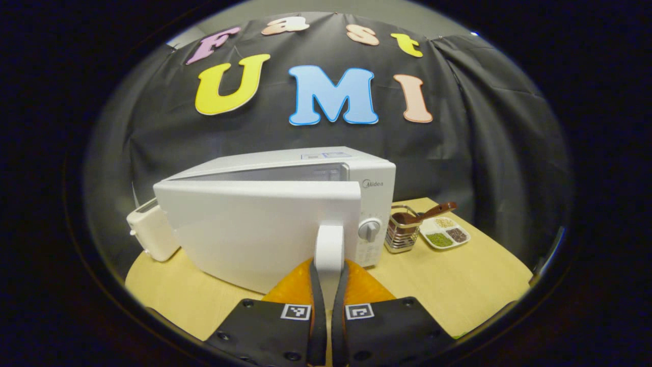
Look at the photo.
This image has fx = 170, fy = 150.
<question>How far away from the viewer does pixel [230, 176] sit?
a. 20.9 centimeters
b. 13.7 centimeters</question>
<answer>a</answer>
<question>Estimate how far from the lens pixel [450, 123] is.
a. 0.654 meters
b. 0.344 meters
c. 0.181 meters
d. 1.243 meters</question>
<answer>a</answer>
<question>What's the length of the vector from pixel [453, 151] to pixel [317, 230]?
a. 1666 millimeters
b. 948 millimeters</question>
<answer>b</answer>
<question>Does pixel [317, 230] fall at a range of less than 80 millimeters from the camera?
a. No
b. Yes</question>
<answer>a</answer>
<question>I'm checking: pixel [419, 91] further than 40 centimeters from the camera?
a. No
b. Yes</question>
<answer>b</answer>
